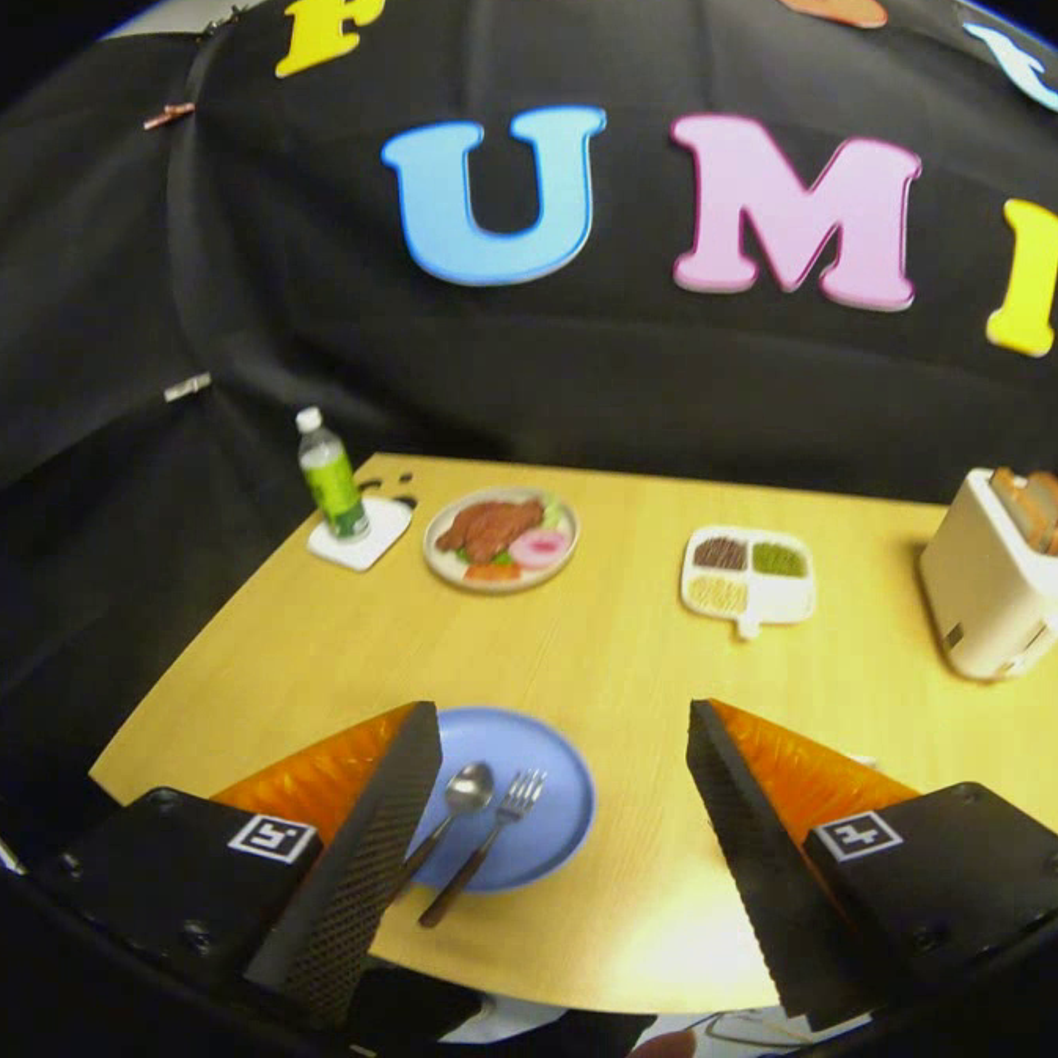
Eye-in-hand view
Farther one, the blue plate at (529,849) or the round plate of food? The round plate of food
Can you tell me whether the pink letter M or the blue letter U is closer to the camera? The pink letter M
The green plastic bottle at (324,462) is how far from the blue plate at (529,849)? About 0.575 m
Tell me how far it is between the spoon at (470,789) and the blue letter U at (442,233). About 0.820 m
